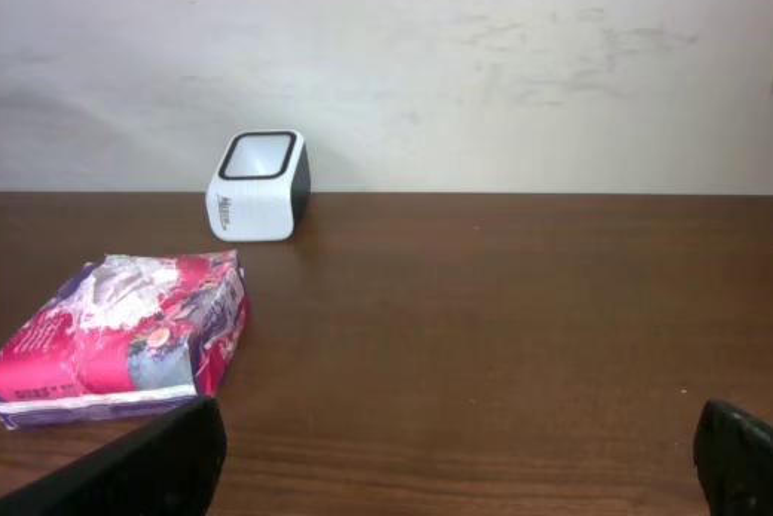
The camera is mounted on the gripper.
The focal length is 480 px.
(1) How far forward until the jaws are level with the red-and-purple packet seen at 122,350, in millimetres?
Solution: About 164 millimetres, forward only.
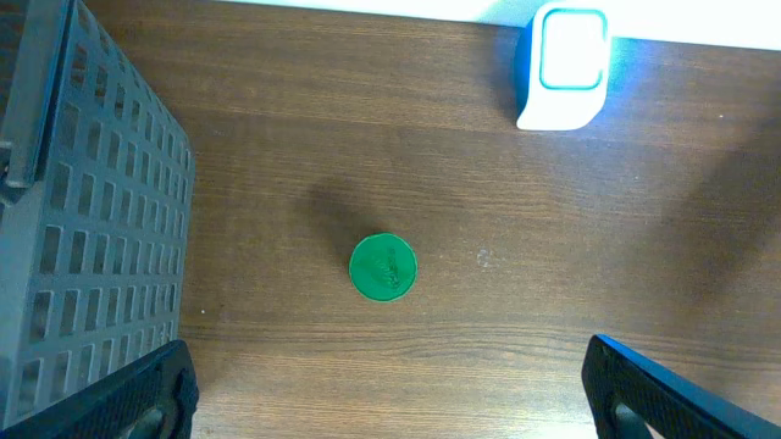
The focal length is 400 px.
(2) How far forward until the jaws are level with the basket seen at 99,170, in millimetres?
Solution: About 170 millimetres, forward only.
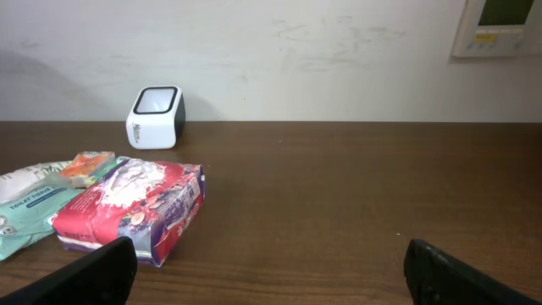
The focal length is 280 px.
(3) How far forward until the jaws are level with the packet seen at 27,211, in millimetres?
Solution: About 183 millimetres, forward only.
